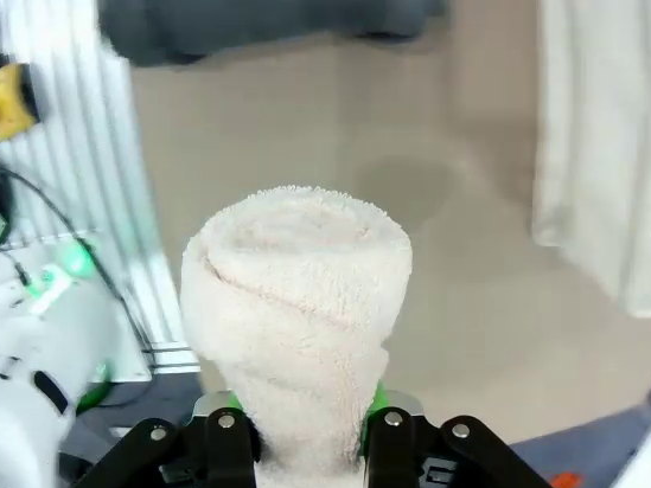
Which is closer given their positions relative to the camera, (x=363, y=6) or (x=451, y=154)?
(x=363, y=6)

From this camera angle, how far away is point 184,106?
11.54 inches

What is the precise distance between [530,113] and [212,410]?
1.022 feet

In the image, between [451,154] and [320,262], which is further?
[451,154]

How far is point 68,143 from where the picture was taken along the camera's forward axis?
1.413 feet

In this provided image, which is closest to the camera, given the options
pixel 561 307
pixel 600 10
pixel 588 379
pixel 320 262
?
pixel 320 262

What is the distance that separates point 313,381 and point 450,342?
1.056ft

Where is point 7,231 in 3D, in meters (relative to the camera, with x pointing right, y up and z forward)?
(-0.408, 0.021, 0.449)

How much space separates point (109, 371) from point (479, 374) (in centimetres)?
49.3

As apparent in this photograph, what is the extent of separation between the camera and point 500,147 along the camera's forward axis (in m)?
0.316

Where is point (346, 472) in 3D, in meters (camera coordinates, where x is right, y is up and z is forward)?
(0.007, -0.071, 0.121)

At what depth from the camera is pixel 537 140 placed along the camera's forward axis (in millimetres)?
313

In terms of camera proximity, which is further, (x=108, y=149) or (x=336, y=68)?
(x=108, y=149)

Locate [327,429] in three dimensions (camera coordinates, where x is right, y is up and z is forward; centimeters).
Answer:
(0.1, -5.1, 11.2)

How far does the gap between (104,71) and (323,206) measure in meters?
0.413

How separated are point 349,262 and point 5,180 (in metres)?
0.537

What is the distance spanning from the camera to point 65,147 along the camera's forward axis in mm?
432

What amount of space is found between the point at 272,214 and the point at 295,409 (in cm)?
5.3

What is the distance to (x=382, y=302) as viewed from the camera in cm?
10.7

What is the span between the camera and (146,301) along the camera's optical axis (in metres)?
0.531

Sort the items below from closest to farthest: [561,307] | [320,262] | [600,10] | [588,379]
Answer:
[320,262] < [600,10] < [561,307] < [588,379]

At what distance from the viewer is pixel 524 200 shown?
1.104 feet

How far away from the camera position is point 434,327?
38.8cm
